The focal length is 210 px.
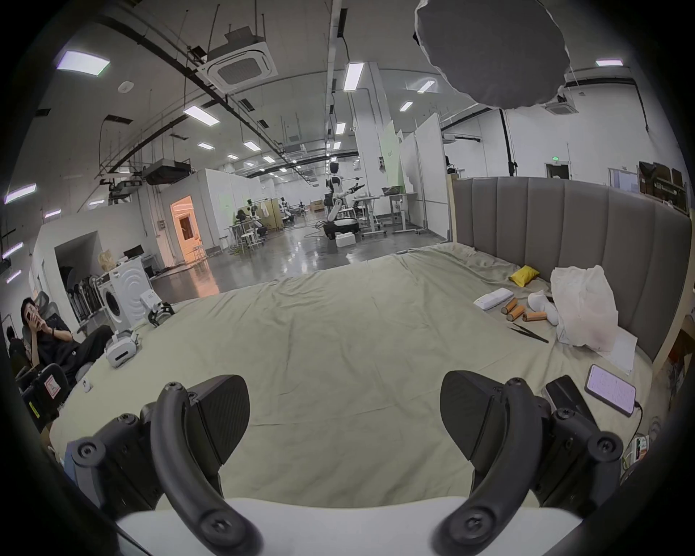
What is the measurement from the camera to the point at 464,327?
17.54 inches

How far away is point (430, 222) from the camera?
3.147 m

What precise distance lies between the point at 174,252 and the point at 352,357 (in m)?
8.034

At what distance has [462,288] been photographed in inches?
23.68

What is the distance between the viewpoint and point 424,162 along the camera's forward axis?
2711mm

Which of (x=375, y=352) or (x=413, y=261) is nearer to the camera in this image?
(x=375, y=352)

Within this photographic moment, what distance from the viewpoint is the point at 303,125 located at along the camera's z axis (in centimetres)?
587.7

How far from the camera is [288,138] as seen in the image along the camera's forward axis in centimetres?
612.6

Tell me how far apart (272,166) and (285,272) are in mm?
5484

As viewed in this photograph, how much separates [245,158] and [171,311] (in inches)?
294.20

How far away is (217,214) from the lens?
222.09 inches

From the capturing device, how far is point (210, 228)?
5.691 metres

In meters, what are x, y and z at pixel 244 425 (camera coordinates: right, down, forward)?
(-0.053, 0.075, 0.078)

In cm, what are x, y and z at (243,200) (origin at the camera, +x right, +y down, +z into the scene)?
(-359.8, -268.3, 616.0)

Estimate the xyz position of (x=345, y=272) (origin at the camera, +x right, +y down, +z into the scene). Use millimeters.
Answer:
(-11, -28, 939)

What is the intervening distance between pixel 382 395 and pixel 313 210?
6.621m

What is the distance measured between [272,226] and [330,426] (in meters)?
6.837

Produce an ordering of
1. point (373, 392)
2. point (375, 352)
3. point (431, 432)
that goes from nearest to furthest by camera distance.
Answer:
point (431, 432), point (373, 392), point (375, 352)

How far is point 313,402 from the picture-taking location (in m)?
0.335

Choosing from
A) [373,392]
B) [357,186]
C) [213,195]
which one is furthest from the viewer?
[213,195]

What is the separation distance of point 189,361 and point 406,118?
8.243m

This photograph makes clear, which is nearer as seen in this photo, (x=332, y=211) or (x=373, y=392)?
(x=373, y=392)

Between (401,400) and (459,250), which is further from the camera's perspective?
(459,250)
